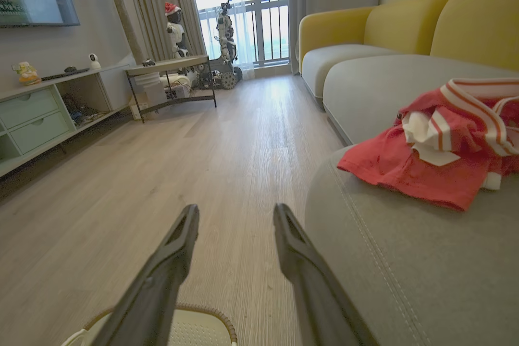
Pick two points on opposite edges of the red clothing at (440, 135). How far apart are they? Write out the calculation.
True size ≈ 12.7 cm
Edges: (418, 97), (475, 194)
Size in the image = √((475 − 418)² + (194 − 97)²) = 113 px
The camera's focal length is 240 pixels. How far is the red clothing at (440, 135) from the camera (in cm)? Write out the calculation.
Depth = focal length × true size ÷ size in the image = 240 × 12.7 ÷ 113 = 27.0 cm
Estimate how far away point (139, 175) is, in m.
1.316
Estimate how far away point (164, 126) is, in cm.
210.3
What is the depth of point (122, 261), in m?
0.776
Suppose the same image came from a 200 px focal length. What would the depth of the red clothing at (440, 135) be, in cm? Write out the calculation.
Depth = focal length × true size ÷ size in the image = 200 × 12.7 ÷ 113 = 22.5 cm
